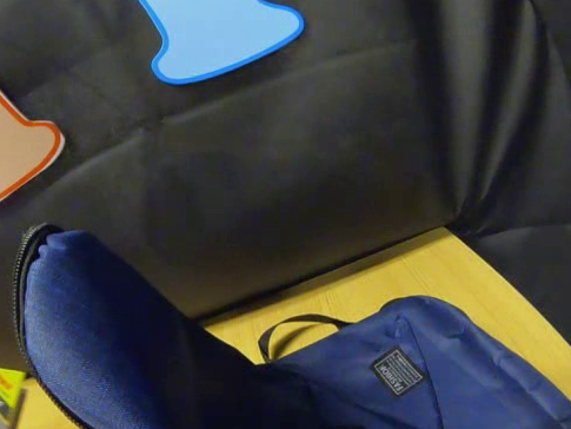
(1) How far away from the viewer does the blue schoolbag at (452, 428) sit? Measure in cm. Digits only.
Solution: 23.0
(2) Is the spot at pixel (337, 228) nearer to the camera than the spot at pixel (246, 12), or the other way round?
Solution: spot at pixel (246, 12)
(3) Is the separation between the spot at pixel (74, 34) and the camera under 10 cm?
Solution: No
(4) What's the distance to the spot at pixel (318, 185) from the camera position? Measure in cm. Digits only.
Solution: 43.4
